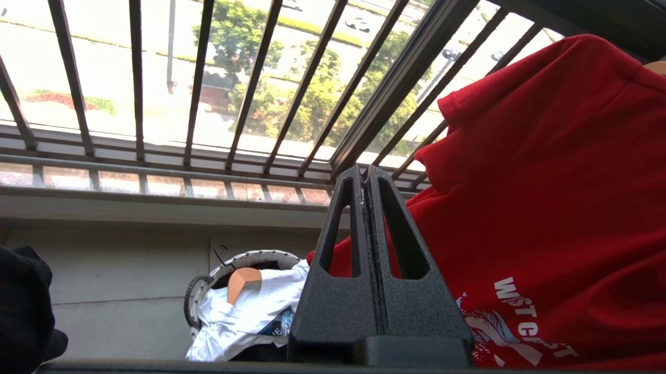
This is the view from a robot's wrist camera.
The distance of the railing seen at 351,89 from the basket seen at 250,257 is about 58.3 cm.
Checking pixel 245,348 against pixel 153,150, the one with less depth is pixel 245,348.
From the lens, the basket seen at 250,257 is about 99.8 cm away.
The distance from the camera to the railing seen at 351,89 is 101.1 cm.
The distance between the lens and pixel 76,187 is 90.7 cm.
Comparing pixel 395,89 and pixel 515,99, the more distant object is pixel 395,89.
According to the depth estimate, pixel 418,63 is 96.3 cm from the camera.
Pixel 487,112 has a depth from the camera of 38.7 cm.
